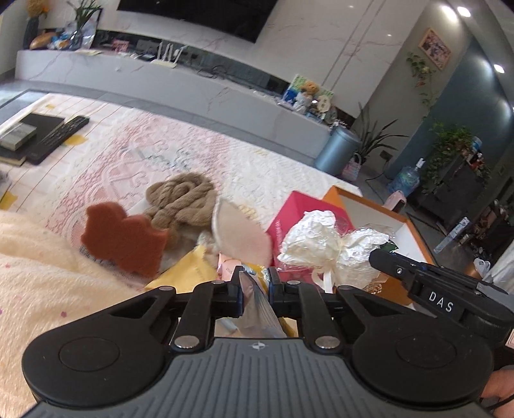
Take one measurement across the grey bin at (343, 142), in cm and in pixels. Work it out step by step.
True span ≈ 23.5 cm
Edge pixels: (325, 144), (350, 160)
Span in pixels = √((350 - 325)² + (160 - 144)²) = 30 px
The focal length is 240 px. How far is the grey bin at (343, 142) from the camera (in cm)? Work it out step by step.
Depth = focal length × true span / span in pixels = 240 × 23.5 / 30 = 188.0 cm
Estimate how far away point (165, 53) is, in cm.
147.5
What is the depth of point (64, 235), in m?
0.271
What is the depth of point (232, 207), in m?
0.348
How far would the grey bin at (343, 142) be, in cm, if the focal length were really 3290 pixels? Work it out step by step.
Depth = focal length × true span / span in pixels = 3290 × 23.5 / 30 = 2577.2 cm
